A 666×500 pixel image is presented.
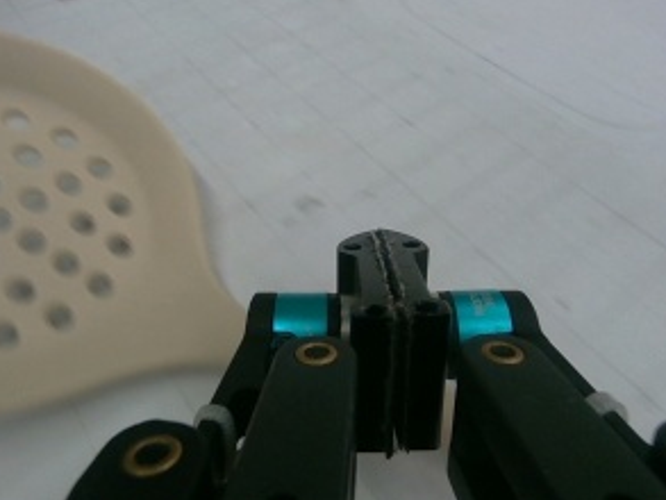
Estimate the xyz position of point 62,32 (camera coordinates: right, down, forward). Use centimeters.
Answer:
(-12.5, -10.1, 22.7)

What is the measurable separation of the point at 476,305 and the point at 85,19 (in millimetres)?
240

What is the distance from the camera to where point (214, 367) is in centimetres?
13.0

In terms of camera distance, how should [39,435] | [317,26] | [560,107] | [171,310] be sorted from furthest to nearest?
[317,26] > [560,107] > [171,310] > [39,435]

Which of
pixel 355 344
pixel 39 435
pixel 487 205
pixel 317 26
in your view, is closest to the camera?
pixel 355 344

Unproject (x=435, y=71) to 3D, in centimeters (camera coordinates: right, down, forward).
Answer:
(4.3, -7.4, 20.7)

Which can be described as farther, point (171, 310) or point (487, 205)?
point (487, 205)

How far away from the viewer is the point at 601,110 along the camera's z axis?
0.192 meters

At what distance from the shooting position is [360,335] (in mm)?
75

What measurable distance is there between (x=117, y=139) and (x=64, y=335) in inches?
3.11

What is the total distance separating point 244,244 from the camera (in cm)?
15.3

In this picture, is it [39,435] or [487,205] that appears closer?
[39,435]

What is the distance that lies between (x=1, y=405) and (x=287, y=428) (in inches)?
4.23

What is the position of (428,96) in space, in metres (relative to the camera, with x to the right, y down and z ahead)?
(0.038, -0.061, 0.197)

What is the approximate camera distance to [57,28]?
0.229 m

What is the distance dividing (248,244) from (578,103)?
0.461ft

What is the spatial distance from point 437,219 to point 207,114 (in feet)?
0.318

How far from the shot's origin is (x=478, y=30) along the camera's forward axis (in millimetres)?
226

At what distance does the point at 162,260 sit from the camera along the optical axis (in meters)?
0.150

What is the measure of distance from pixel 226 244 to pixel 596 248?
0.373ft

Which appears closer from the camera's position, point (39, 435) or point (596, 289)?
point (39, 435)

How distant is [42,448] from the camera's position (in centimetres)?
11.8

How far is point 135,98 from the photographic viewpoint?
0.195 m
